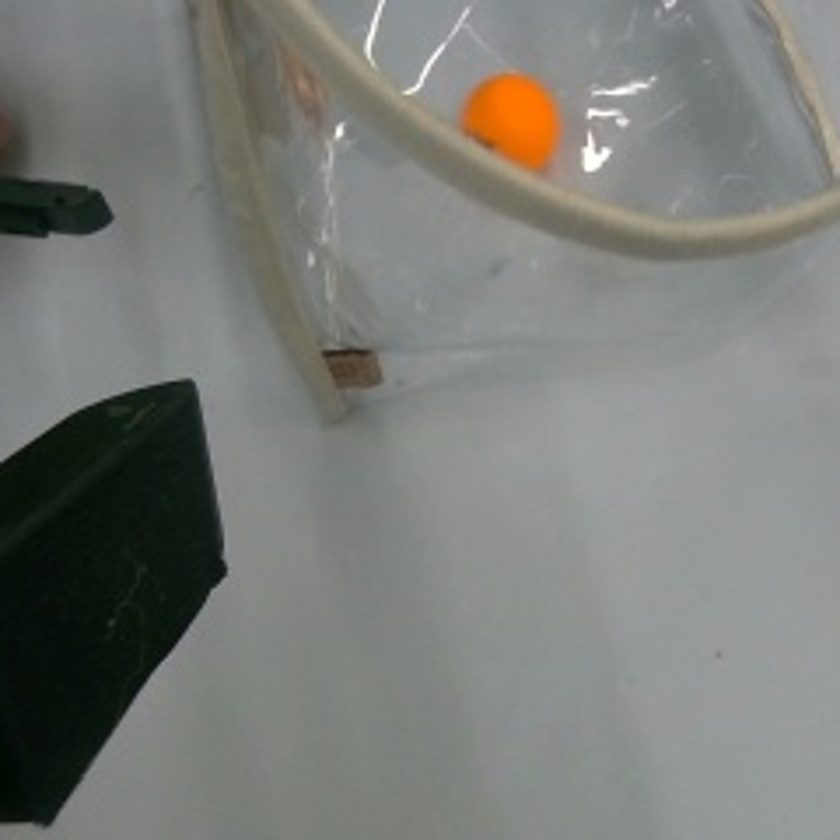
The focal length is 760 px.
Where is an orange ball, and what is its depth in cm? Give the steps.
Pixel: (509, 117)
Edges: (474, 95), (559, 137)
Apparent size = √((559 - 474)² + (137 - 95)²) = 95 px
Physical size ≈ 3.7 cm
Depth = focal length · physical size / apparent size = 760 · 3.7 / 95 = 29.6 cm
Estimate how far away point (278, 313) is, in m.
0.220
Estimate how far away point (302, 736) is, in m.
0.289
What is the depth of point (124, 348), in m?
0.320
